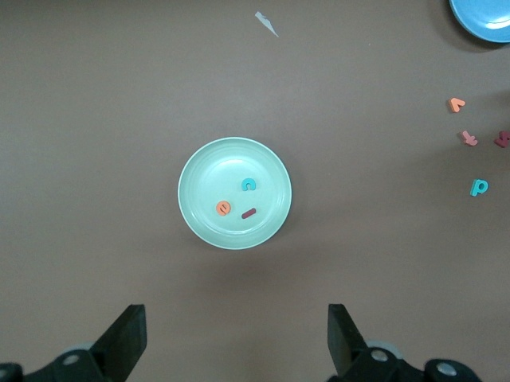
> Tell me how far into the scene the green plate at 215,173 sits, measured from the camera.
548 millimetres
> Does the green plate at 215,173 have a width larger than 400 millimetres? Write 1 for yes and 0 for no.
0
